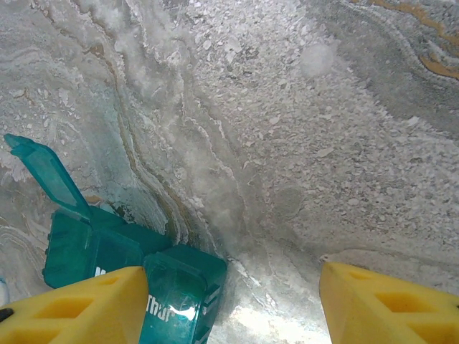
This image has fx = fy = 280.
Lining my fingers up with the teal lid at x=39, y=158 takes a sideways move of 7.0 centimetres left.
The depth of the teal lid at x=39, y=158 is 10.0 centimetres.
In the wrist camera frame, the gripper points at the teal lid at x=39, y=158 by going up.
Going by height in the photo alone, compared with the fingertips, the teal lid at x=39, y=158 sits higher.
